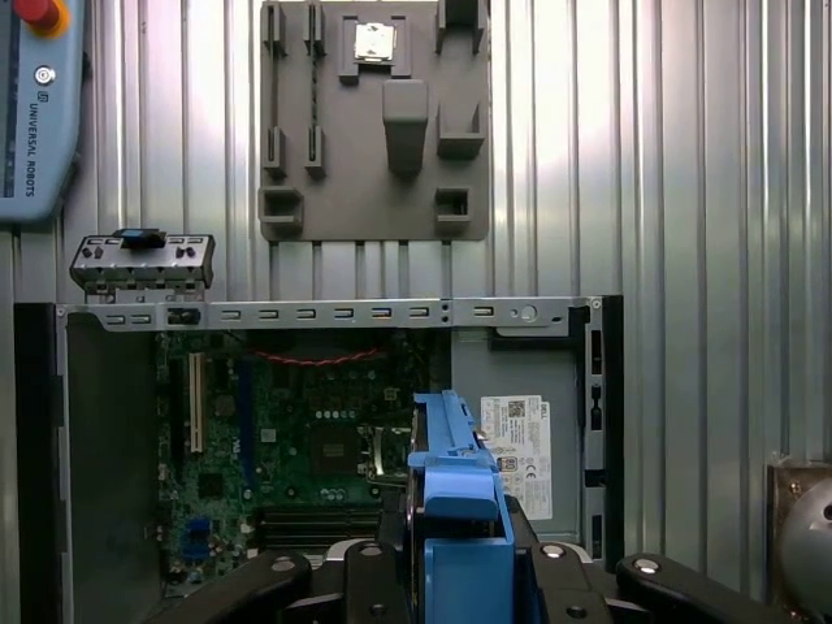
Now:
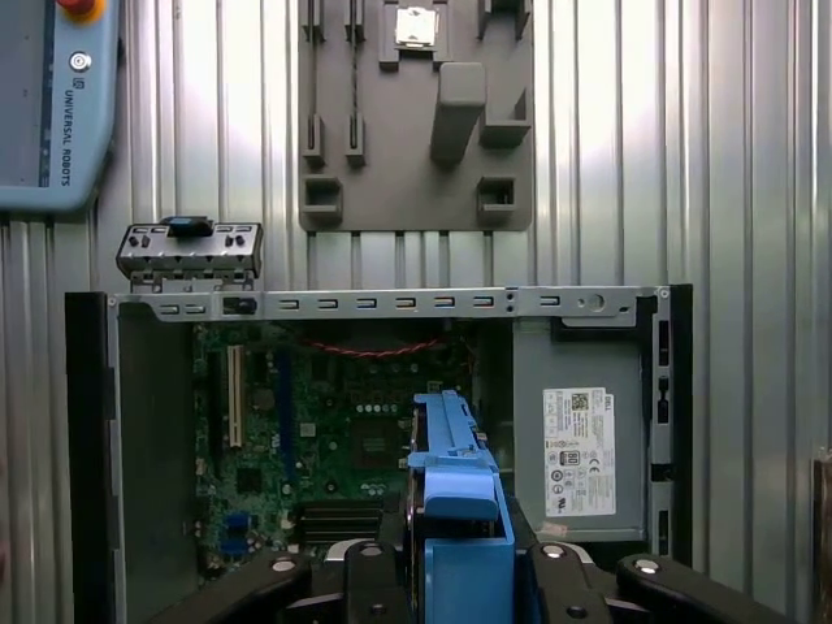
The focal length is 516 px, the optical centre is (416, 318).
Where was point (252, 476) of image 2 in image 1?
[214, 481]
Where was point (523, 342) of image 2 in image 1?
[461, 351]
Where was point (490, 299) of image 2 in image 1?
[426, 310]
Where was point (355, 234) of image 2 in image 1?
[316, 244]
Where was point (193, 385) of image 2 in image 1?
[155, 392]
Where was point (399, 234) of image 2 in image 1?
[360, 244]
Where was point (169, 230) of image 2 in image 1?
[123, 242]
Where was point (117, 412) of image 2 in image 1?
[66, 419]
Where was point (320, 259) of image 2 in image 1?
[282, 268]
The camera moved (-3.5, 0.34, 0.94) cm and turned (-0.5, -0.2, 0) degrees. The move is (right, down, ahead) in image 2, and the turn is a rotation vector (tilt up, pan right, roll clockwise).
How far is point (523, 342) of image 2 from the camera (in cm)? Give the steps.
Match in image 1: (461, 351)
Lens distortion: small
Without the rotation = (461, 351) rotated by (0.5, 0.2, 0) degrees = (463, 346)
Parallax in x = 463 - 523 = -60 px
Pixels from centre = 463 - 416 = 47 px
Depth = (focal length * move right - pixels from centre * move ahead) / parallax = (516 * (-3.5) - 47 * 0.94) / (-60) = (-1806 - 44.18) / (-60) = -1850.18 / (-60) = 30.8 cm
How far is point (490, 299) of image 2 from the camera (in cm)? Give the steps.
Match in image 1: (426, 310)
Lens distortion: small
Without the rotation = (426, 310) rotated by (0.5, 0.2, 0) degrees = (428, 305)
Parallax in x = 428 - 490 = -62 px
Pixels from centre = 428 - 416 = 12 px
Depth = (focal length * move right - pixels from centre * move ahead) / parallax = (516 * (-3.5) - 12 * 0.94) / (-62) = (-1806 - 11.28) / (-62) = -1817.28 / (-62) = 29.3 cm
